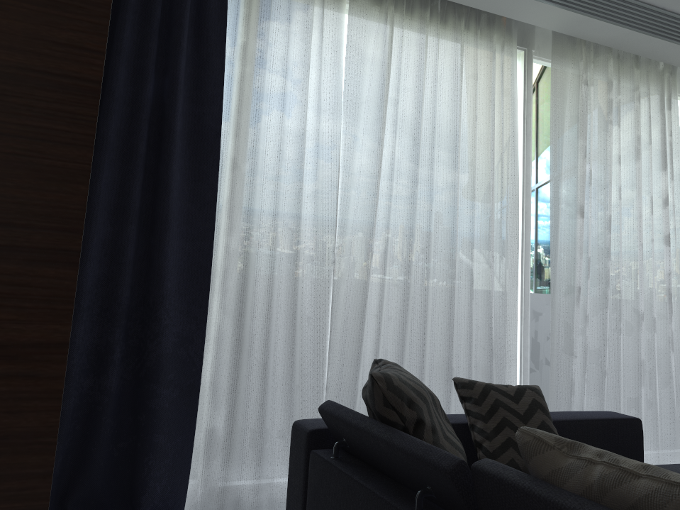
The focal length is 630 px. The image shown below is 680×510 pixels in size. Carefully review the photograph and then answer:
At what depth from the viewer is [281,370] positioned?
9.54 ft

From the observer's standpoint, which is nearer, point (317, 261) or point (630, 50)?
point (317, 261)

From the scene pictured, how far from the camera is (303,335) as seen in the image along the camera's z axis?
298 cm

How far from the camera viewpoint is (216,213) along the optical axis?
2.79 meters

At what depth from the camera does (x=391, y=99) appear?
3201 mm

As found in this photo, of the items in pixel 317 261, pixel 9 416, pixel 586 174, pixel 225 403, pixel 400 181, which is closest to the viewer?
pixel 9 416

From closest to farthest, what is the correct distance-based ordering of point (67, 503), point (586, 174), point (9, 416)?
point (9, 416), point (67, 503), point (586, 174)

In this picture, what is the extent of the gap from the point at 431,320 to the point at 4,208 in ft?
8.40

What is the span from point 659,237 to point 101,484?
11.0ft

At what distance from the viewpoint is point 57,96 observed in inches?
38.6

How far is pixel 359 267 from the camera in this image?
3.07 metres

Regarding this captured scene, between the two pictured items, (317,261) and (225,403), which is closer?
(225,403)

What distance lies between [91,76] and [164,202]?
165 cm

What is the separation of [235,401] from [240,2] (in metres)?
1.82

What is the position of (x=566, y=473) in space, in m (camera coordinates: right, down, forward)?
(0.46, 0.44, 1.32)

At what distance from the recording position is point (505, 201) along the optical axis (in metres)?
3.48

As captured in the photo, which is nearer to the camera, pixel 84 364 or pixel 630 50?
pixel 84 364

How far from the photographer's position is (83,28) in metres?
1.00

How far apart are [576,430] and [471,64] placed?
6.37 feet

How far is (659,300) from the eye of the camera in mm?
3852

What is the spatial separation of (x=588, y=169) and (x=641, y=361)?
1.16 m

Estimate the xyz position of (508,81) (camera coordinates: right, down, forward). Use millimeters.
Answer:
(967, -988, 3503)

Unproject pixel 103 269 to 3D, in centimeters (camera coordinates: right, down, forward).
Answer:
(-95, 6, 255)
